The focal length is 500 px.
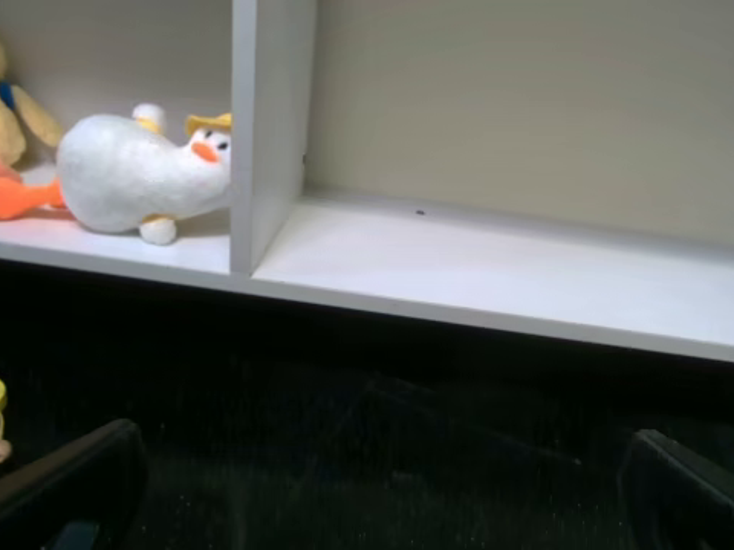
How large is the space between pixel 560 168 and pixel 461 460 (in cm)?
29.0

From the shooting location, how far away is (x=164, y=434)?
31.4 centimetres

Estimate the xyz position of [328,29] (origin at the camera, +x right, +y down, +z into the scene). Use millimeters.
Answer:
(-33, -208, 425)

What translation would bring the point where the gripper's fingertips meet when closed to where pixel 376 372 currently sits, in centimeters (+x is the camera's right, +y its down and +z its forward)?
(0.4, 4.4, 28.9)

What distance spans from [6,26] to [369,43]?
0.289m

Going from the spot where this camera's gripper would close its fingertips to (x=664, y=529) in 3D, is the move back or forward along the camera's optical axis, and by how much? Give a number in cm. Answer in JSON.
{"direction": "back", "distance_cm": 1.9}

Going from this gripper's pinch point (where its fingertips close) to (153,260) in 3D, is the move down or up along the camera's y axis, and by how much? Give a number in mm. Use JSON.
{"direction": "up", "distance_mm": 40}

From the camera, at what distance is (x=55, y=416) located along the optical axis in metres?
0.320

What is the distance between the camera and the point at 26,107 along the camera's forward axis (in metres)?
0.412

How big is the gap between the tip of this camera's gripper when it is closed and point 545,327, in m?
0.223

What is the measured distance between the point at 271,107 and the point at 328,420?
0.669ft

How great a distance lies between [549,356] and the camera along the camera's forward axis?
428 mm

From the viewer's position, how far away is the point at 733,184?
45.8cm

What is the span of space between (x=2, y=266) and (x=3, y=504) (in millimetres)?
509

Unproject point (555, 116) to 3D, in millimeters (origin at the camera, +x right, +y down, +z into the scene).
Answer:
(170, -142, 444)

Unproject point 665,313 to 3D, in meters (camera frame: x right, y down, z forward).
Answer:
(0.200, 0.026, 0.326)

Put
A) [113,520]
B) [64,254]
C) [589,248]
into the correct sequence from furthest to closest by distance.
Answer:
[589,248] → [64,254] → [113,520]

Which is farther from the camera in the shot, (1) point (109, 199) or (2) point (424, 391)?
(2) point (424, 391)

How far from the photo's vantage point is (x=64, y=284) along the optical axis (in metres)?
0.462

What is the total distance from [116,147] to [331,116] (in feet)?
0.657

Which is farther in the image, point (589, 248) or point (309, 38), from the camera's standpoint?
point (589, 248)

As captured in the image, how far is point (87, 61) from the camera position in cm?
41.7

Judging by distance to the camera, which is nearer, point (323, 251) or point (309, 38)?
point (323, 251)

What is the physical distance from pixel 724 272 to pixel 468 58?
11.40 inches

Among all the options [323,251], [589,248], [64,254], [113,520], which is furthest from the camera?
[589,248]

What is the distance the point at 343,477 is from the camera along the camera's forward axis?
298 mm

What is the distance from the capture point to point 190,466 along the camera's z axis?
295 mm
